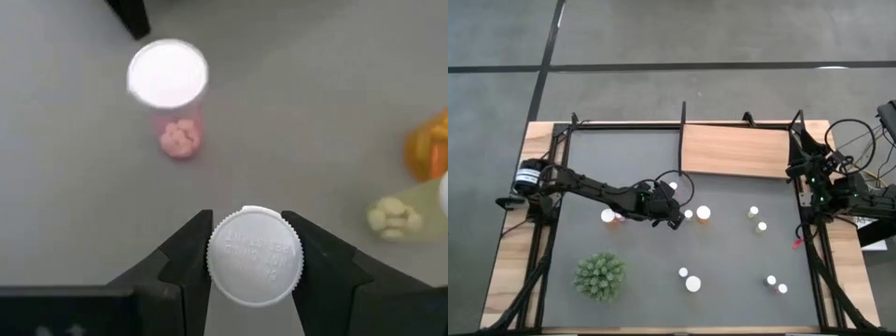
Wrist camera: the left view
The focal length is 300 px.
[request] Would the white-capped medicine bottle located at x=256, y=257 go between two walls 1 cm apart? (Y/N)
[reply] N.
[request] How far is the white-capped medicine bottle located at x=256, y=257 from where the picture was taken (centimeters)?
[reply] 8.0 cm.
